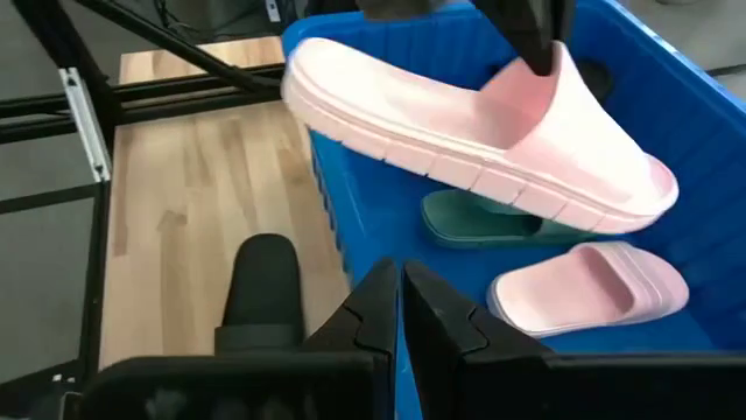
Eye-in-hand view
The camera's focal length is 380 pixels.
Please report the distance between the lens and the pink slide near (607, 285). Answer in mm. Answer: 428 millimetres
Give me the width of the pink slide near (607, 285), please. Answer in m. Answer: 0.096 metres
